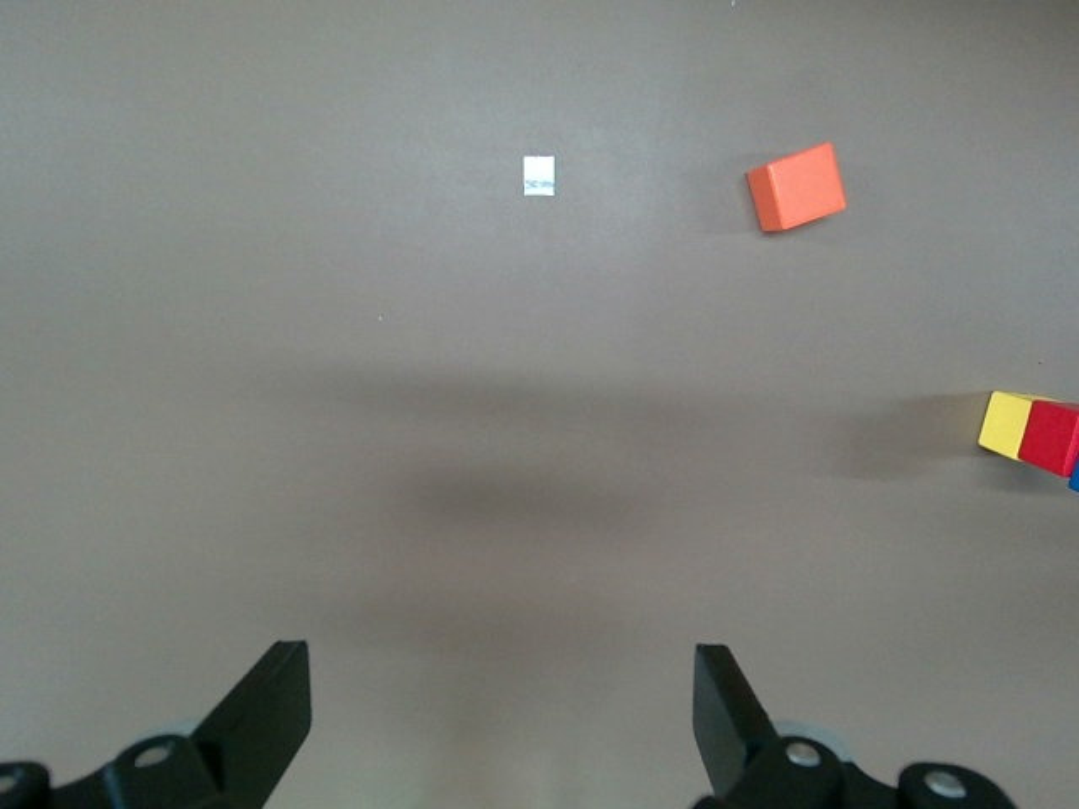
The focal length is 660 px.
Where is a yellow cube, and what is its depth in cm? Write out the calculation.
Pixel: (1007, 423)
Edge pixels: (1001, 453), (1024, 393)
Size in pixels = sqrt((1024 - 1001)^2 + (453 - 393)^2) = 64 px
Real size: about 5.3 cm
Distance = focal length * real size / size in pixels = 660 * 5.3 / 64 = 54.7 cm
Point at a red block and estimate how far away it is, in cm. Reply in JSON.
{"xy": [1052, 437], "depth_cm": 49.0}
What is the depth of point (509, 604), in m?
0.589
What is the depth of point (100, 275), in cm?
52.0
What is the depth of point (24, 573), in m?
0.576
